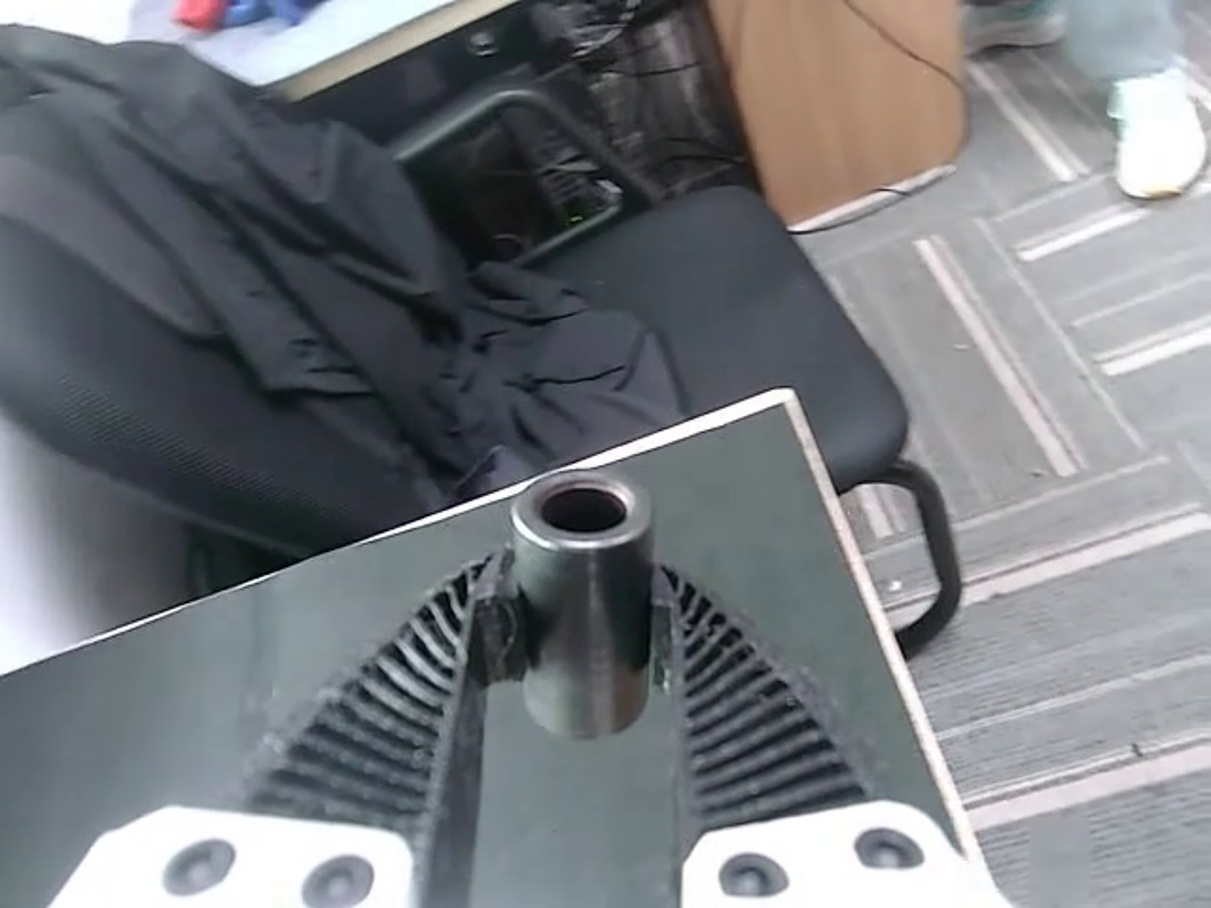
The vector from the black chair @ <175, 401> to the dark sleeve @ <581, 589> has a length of 573 millimetres.
